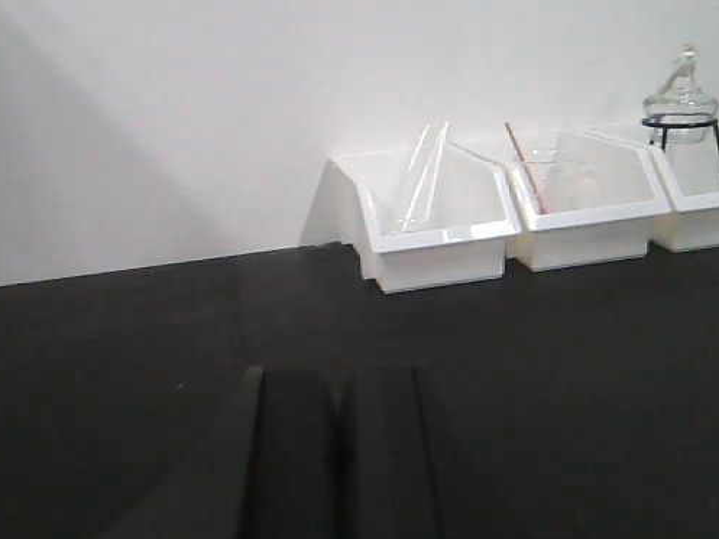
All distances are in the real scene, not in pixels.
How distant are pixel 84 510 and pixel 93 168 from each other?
49.6 cm

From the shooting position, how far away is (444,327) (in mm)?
635

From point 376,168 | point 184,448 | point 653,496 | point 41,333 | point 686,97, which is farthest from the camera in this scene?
point 376,168

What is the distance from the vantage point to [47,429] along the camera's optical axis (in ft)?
1.700

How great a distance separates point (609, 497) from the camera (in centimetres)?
40.6

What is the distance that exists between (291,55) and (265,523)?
0.799 metres

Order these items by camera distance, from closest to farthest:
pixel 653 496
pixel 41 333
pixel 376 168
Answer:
pixel 653 496, pixel 41 333, pixel 376 168

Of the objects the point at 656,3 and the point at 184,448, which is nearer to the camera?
the point at 184,448

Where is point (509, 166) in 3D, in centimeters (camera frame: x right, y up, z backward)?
(15.5, 10.6, -73.6)

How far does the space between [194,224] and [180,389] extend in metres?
0.343

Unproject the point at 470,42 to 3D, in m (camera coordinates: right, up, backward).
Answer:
(0.136, 0.278, -0.867)

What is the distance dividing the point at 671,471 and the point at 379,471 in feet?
1.275

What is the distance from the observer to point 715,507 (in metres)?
0.392

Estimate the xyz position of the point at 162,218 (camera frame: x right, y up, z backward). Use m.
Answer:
(-0.238, 0.061, -0.856)

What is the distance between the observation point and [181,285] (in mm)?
791

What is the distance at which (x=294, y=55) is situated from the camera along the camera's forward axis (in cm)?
82.8

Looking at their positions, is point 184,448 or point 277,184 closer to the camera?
point 184,448

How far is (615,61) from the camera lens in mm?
915

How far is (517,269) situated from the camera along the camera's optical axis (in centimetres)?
76.0

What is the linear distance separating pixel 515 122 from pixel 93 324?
56.3 cm

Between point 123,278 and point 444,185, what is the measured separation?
39.6cm

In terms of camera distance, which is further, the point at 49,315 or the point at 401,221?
the point at 401,221

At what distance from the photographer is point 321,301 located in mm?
718
